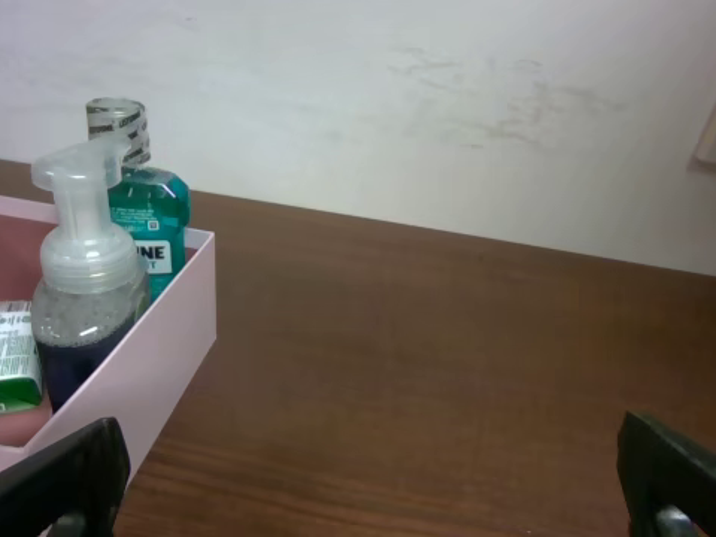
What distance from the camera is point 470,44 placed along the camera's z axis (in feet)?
1.70

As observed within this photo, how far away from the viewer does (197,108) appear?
1.910ft

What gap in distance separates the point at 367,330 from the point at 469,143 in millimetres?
282

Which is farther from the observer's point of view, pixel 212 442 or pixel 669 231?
pixel 669 231

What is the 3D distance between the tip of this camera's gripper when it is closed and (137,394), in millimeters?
197

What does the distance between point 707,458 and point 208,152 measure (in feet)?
2.01

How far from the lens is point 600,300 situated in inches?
20.32

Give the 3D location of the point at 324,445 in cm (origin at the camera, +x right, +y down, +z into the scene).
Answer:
(-2.1, 11.1, 30.3)

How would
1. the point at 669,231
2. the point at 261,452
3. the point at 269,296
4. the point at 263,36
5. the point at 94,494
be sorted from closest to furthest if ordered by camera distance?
1. the point at 94,494
2. the point at 261,452
3. the point at 269,296
4. the point at 263,36
5. the point at 669,231

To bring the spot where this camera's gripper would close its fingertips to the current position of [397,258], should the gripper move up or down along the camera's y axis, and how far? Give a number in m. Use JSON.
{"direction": "up", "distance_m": 0.045}

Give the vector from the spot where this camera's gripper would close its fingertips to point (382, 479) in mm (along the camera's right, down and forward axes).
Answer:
(14, 91, 192)

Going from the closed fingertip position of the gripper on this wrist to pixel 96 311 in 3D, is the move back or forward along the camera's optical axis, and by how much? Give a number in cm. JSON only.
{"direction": "forward", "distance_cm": 13.5}

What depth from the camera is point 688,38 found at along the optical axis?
493 mm

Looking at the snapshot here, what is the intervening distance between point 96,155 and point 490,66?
0.44m

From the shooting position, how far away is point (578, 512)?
0.930ft

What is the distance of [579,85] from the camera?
527 millimetres

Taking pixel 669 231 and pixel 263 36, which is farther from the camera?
pixel 669 231

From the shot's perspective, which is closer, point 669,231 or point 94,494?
point 94,494

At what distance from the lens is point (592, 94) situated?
1.737 ft

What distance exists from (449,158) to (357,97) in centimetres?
13.1

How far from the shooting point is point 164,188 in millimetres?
293

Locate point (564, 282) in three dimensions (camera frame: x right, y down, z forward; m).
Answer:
(0.231, 0.016, 0.540)

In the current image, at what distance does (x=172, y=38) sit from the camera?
546 millimetres

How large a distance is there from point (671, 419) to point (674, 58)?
376 millimetres

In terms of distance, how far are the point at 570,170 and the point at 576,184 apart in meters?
0.02

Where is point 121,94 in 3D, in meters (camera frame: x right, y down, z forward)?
(-0.287, -0.211, 0.583)

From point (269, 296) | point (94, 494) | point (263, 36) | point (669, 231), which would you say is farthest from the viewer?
point (669, 231)
